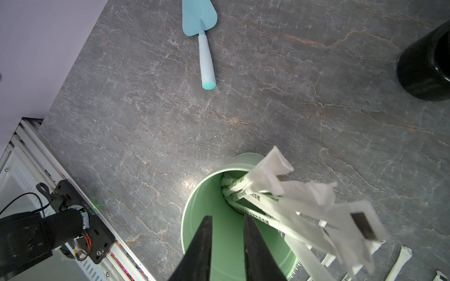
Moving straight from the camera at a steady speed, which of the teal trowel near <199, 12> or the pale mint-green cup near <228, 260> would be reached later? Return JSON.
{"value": "the teal trowel"}

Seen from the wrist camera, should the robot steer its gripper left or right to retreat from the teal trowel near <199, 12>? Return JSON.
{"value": "right"}

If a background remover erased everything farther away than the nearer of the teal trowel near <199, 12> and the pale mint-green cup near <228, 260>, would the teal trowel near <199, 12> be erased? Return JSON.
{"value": "yes"}

